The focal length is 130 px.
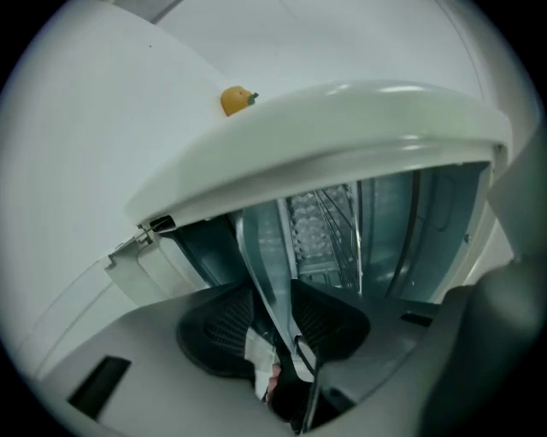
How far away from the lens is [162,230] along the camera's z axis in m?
0.062

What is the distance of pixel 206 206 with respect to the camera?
47 millimetres

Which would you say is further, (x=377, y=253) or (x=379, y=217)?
(x=377, y=253)

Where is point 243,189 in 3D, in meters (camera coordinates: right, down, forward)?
(-0.010, -0.010, 0.041)

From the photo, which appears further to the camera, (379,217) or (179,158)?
(379,217)

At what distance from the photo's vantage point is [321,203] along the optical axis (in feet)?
0.950

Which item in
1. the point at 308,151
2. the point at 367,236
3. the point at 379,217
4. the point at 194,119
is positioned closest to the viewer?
the point at 308,151

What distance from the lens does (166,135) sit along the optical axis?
10.9 centimetres

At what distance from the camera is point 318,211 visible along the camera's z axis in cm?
30.1

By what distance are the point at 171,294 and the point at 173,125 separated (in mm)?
188

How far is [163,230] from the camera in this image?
6.2 cm

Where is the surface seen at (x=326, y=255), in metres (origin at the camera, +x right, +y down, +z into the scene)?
(0.157, 0.108, 0.355)

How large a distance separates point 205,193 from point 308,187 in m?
0.036

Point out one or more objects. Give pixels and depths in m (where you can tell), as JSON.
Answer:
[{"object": "wire rack", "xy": [329, 223]}, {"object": "small orange fruit", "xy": [238, 101], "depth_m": 0.238}, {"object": "metal baking tray", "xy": [260, 247]}]

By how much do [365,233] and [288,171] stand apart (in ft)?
0.972

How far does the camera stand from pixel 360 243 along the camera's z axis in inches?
10.30

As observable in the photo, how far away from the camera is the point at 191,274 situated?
84mm

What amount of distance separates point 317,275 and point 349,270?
3.71 inches
